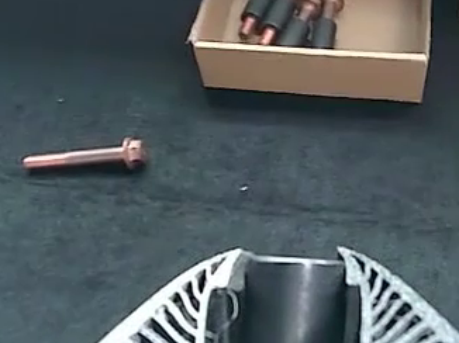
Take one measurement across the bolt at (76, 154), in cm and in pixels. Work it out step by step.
True span: about 7.8 cm
Edges: (28, 155), (145, 153)
Span in the image = sqrt((145 - 28)^2 + (155 - 153)^2) = 117 px
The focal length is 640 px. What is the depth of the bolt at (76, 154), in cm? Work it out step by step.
Depth = focal length * true span / span in the image = 640 * 7.8 / 117 = 42.7 cm
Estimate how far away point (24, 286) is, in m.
0.369
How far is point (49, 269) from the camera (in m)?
0.376
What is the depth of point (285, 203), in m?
0.402
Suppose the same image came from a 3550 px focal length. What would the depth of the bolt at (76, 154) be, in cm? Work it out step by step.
Depth = focal length * true span / span in the image = 3550 * 7.8 / 117 = 236.7 cm
